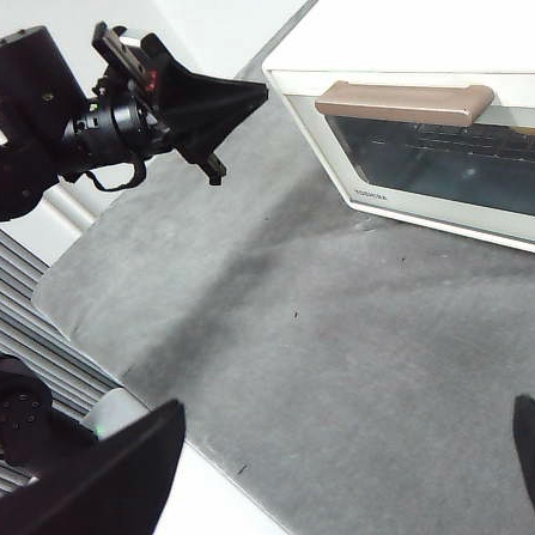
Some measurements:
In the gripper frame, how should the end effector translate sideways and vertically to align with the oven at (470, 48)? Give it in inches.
right by 2.9, up by 3.4
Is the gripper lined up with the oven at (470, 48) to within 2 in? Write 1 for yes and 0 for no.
0
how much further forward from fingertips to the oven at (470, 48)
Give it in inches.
10.1
